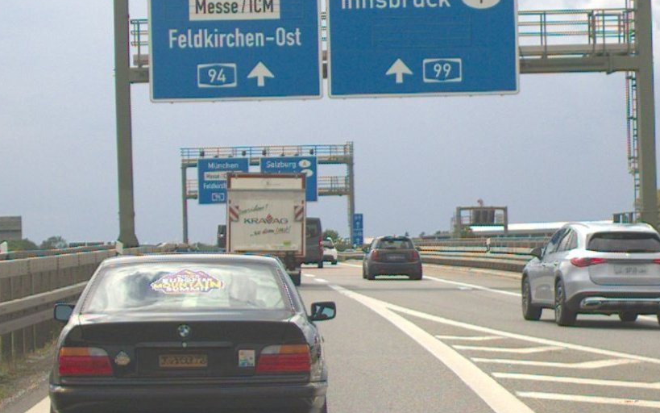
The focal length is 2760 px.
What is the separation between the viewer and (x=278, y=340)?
14.9m

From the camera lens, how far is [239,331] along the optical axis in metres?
15.0

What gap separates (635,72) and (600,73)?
3.24ft

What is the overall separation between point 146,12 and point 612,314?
36383 millimetres

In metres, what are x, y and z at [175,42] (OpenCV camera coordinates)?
(-4.27, -4.49, 76.21)

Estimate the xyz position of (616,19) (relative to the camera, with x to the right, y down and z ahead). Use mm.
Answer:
(7967, -5143, 76718)

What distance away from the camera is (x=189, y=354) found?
1500cm

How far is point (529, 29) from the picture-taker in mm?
76551

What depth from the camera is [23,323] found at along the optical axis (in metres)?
27.9

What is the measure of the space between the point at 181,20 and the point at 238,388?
61.8m

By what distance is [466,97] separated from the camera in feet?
251

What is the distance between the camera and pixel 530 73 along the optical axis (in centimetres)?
7654

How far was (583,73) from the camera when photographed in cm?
7712

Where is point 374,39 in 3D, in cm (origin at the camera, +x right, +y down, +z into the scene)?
(122, -460, 7640)

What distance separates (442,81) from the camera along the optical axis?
3010 inches
